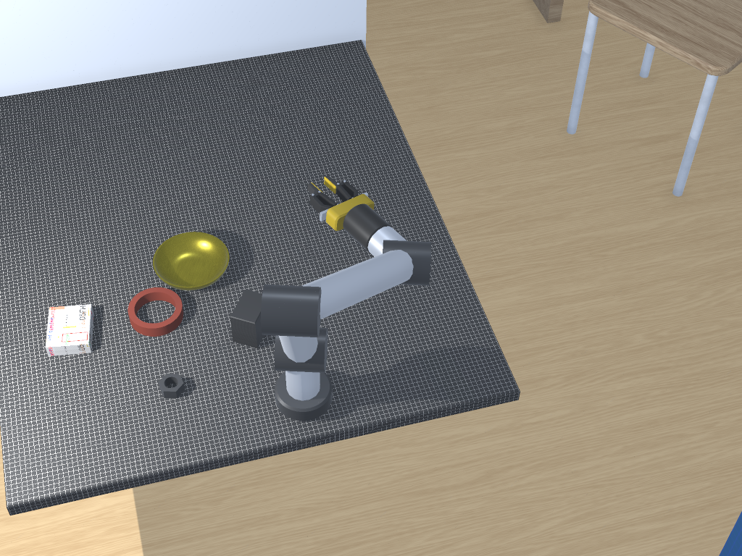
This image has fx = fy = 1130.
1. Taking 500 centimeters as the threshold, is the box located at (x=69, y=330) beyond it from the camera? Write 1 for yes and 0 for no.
0
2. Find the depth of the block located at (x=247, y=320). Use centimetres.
Roughly 202 centimeters
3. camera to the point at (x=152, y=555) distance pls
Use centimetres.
Roughly 247 centimeters
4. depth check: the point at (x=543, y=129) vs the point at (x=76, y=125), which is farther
The point at (x=543, y=129)
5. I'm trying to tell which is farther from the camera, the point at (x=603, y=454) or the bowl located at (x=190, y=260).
The point at (x=603, y=454)
